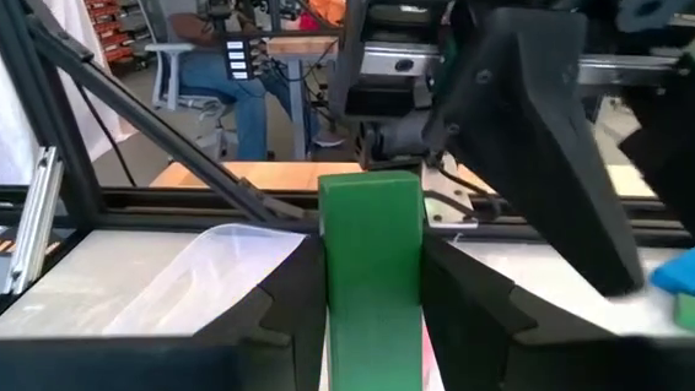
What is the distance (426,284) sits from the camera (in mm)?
95

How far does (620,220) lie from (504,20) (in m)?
0.06

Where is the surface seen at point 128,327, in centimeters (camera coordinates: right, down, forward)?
(-13.5, 8.2, 23.8)

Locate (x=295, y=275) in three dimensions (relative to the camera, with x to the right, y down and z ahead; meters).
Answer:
(-0.010, 0.016, 0.079)

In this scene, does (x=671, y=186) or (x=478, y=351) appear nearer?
(x=478, y=351)

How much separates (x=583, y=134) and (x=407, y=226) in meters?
0.06

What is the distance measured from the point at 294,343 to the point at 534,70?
0.324ft

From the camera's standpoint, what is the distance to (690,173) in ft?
0.46

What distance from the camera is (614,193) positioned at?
0.11 meters

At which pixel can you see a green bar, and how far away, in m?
(370, 284), 0.097 m

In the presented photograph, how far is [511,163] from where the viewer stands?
130 millimetres

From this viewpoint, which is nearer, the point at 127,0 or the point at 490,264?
the point at 490,264

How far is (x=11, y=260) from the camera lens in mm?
382

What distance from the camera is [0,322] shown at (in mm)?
338

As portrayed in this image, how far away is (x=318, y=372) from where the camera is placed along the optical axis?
0.293ft

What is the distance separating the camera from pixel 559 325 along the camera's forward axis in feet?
0.20

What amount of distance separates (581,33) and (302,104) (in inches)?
68.58
